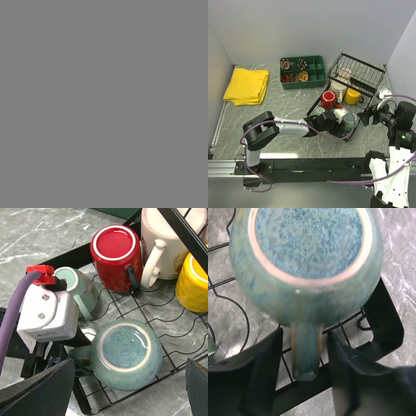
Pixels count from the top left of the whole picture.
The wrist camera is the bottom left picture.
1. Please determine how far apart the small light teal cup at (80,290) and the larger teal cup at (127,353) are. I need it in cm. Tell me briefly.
Roughly 15.4 centimeters.
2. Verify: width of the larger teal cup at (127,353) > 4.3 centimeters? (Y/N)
Y
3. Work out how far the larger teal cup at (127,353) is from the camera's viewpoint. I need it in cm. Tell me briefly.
That's 29.4 centimeters.
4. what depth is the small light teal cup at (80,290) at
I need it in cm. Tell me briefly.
Roughly 36.9 centimeters.
